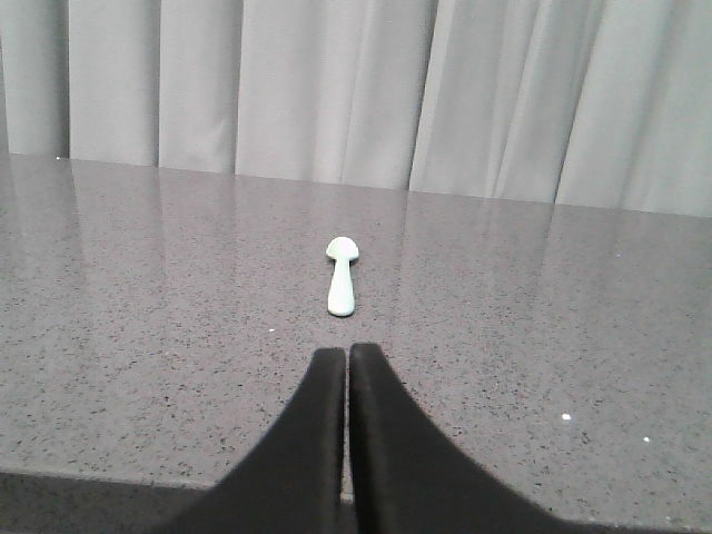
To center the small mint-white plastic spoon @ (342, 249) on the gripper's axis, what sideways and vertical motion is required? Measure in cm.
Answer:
right by 0.6 and down by 13.5
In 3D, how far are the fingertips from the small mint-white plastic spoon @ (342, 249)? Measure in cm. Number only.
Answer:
42.6
